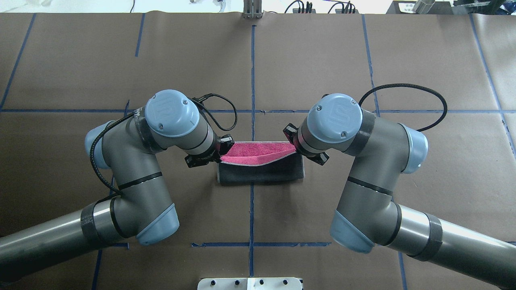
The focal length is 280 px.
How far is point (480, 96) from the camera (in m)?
0.926
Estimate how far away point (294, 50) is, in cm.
98.1
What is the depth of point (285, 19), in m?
1.027
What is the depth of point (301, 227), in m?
0.772
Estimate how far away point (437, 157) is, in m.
0.851
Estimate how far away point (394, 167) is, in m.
0.444
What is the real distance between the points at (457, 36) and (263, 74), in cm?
72.0
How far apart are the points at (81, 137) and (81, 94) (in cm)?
15.6
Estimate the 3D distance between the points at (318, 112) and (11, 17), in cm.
122.9
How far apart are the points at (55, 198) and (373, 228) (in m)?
0.829
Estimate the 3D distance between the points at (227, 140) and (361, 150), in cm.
32.8
